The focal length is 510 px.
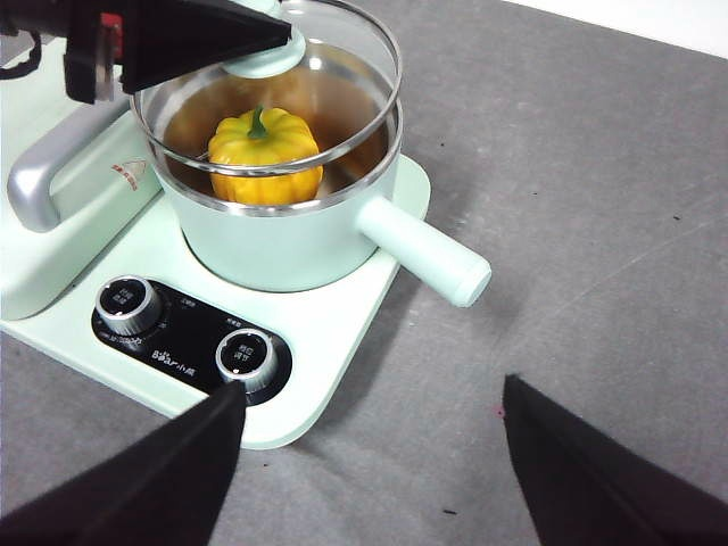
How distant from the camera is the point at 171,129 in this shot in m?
0.328

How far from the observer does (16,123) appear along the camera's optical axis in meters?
0.377

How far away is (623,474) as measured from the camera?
0.078m

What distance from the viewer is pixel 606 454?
3.32 inches

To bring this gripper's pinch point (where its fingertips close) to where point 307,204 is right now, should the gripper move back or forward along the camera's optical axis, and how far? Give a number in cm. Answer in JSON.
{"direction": "forward", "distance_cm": 15.2}

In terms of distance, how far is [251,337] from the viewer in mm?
303

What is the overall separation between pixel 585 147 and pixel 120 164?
0.424 meters

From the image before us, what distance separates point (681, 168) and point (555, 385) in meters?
0.283

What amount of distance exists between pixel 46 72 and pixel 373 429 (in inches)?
15.09

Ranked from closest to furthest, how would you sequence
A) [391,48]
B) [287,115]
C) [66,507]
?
[66,507]
[391,48]
[287,115]

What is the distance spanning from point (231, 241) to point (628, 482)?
0.261m

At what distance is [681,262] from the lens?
0.441 metres

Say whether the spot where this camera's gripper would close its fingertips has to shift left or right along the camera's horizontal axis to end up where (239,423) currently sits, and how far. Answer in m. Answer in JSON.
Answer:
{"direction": "left", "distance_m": 0.031}

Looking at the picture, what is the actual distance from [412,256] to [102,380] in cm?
20.0

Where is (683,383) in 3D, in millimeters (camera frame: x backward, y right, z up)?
(-378, 227, -83)

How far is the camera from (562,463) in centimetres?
8.9

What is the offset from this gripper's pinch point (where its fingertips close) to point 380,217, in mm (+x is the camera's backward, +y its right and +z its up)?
(-178, 3, 61)

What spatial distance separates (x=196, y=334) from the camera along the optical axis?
12.65 inches

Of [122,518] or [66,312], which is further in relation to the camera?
[66,312]

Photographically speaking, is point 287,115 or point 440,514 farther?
point 287,115

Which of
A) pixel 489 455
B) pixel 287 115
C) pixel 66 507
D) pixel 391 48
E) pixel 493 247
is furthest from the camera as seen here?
pixel 493 247

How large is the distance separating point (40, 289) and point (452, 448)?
0.281 metres

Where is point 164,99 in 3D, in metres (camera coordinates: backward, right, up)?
(-0.324, -0.131, 0.108)

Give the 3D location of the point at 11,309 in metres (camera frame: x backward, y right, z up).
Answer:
(-0.313, -0.219, -0.024)

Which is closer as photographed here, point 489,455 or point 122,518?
point 122,518

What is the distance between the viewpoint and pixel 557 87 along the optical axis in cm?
57.2

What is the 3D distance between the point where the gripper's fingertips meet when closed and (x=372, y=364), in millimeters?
256
